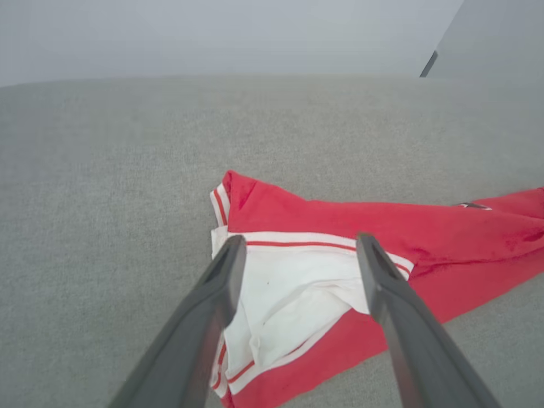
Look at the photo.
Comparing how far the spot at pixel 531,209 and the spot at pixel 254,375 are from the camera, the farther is the spot at pixel 531,209.
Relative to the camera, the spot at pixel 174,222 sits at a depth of 270 millimetres.
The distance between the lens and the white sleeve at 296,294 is 221 millimetres.
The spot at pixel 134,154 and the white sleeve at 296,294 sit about 221 millimetres from each other.
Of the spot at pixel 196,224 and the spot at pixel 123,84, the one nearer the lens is the spot at pixel 196,224.
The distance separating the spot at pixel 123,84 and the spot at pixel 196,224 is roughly 226 millimetres.
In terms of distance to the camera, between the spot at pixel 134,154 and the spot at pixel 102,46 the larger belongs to the spot at pixel 102,46.
